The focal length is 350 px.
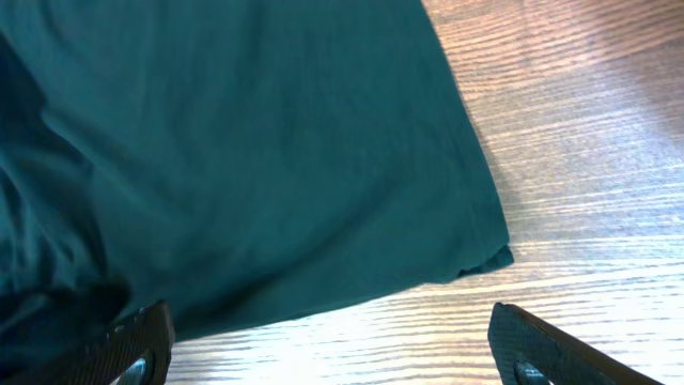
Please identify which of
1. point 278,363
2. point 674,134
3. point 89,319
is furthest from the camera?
point 89,319

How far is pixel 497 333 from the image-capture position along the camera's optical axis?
0.302 feet

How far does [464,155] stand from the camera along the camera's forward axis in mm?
218

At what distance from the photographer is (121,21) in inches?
11.14

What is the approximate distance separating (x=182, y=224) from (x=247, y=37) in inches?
6.21

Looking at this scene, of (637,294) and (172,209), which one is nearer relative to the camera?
(637,294)

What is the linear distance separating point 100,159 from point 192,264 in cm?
12.7

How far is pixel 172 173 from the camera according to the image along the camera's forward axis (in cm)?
28.6

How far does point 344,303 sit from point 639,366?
183 millimetres

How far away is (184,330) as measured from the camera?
0.302m

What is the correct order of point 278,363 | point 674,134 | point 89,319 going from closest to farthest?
point 674,134 → point 278,363 → point 89,319

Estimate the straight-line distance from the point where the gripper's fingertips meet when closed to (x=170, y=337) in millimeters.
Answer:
47

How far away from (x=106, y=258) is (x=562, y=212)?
367mm

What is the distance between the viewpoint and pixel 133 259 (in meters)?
0.307

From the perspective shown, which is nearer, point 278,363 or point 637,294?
point 637,294

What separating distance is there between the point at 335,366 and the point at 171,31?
28.9cm

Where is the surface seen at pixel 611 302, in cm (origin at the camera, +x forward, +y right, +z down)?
(20.4, 16.2, 6.6)

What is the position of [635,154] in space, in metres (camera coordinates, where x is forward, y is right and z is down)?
(0.192, 0.166, -0.021)

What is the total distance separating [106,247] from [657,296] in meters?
0.412

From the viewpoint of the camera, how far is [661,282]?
0.196m

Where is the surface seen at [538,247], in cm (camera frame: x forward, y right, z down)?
(21.2, 12.3, 3.5)

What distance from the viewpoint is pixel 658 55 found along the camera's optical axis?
18.3 centimetres

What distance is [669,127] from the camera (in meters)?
0.186

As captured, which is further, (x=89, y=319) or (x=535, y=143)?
(x=89, y=319)

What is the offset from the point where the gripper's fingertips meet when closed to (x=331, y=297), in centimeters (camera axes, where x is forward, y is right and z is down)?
(16.2, -0.5, 4.4)

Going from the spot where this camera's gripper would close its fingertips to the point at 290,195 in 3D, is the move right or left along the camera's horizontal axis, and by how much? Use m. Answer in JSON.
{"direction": "left", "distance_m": 0.036}

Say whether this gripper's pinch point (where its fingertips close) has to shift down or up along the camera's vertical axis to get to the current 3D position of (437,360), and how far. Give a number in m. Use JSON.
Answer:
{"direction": "down", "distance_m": 0.083}
